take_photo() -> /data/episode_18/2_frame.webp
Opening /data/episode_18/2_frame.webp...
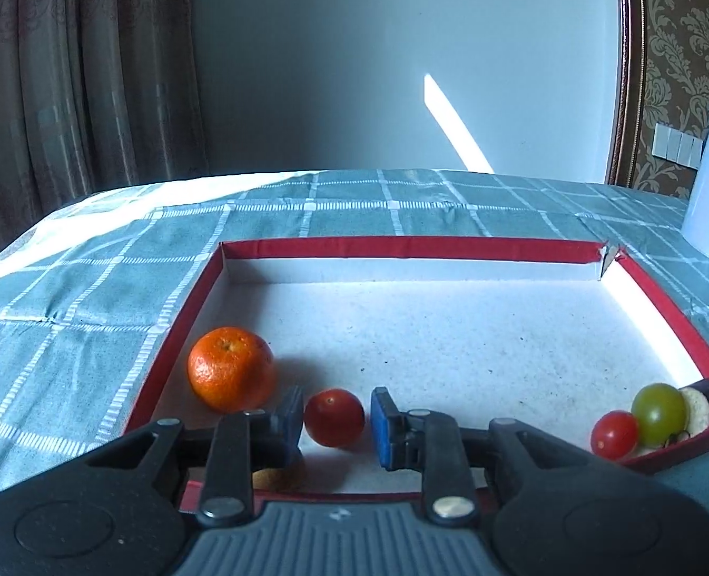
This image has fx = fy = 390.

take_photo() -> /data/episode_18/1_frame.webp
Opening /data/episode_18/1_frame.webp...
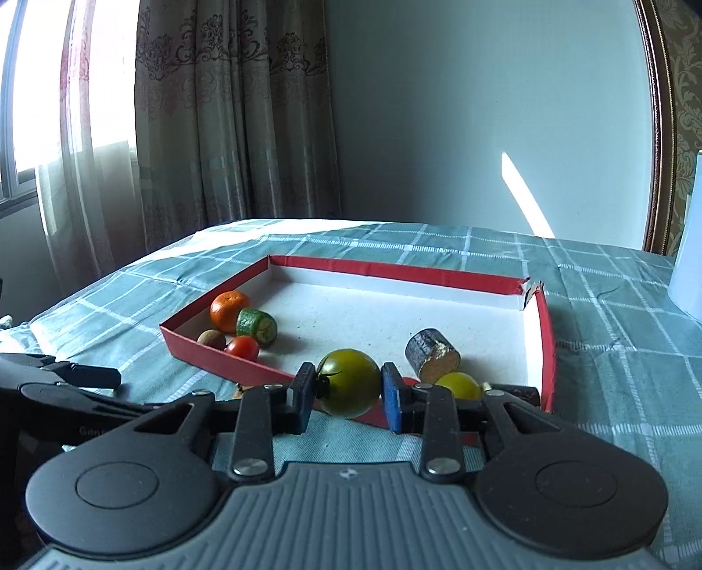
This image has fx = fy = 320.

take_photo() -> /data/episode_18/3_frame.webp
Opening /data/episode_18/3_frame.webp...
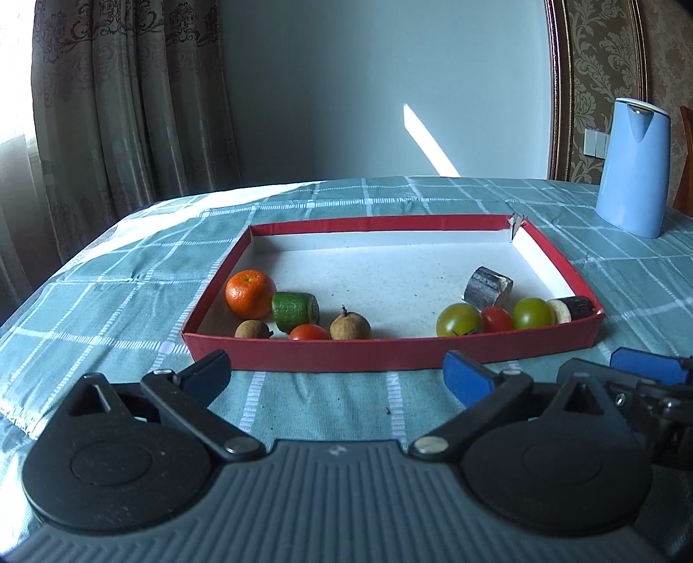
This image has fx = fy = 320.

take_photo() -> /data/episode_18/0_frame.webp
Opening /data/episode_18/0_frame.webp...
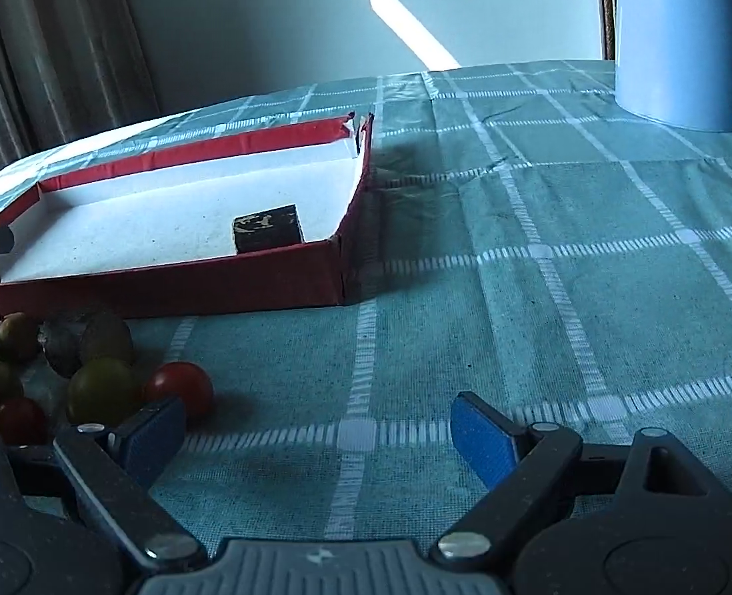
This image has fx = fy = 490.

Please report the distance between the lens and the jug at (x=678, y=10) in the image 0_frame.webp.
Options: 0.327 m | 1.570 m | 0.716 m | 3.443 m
0.327 m
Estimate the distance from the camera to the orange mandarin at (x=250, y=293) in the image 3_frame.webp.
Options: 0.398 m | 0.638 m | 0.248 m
0.248 m
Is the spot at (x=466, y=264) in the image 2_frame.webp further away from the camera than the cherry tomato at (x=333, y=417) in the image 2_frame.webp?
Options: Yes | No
Yes
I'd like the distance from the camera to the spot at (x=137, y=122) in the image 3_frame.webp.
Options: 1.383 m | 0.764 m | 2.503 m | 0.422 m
0.764 m
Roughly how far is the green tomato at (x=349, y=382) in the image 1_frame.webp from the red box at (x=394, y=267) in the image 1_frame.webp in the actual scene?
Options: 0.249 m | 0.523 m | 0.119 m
0.249 m
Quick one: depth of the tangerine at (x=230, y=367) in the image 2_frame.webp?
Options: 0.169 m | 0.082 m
0.169 m
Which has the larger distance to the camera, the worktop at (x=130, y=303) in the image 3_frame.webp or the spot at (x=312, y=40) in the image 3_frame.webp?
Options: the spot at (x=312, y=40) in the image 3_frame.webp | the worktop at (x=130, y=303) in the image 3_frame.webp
the spot at (x=312, y=40) in the image 3_frame.webp
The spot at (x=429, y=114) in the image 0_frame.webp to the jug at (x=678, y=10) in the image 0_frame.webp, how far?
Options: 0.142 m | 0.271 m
0.271 m
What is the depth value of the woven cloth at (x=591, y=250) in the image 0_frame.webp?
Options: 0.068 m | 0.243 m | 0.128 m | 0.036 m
0.243 m
